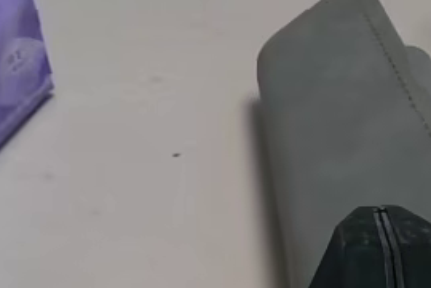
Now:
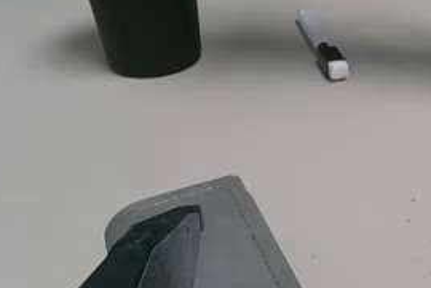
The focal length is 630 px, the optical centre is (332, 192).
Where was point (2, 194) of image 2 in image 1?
[180, 26]
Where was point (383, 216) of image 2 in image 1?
out of view
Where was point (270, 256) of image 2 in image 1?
out of view
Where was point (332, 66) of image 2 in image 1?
out of view
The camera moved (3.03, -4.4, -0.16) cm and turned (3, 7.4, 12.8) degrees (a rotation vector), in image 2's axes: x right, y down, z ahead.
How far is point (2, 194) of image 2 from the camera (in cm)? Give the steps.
Same point in image 1: (180, 26)
Lens distortion: small
Corrected for the turn = (180, 26) rotated by (-3, -7.4, -12.8) degrees = (62, 102)
Disparity in y = 102 - 194 = -92 px
Pixels from centre = 102 - 192 = -90 px
Depth = (focal length * move down - pixels from centre * move ahead) / disparity = (630 * (-4.4) - (-90) * (-0.16)) / (-92) = (-2772 - 14.4) / (-92) = -2786.4 / (-92) = 30.3 cm
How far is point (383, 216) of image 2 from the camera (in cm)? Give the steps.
Same point in image 1: out of view, so can't triangulate
Depth: about 27.9 cm
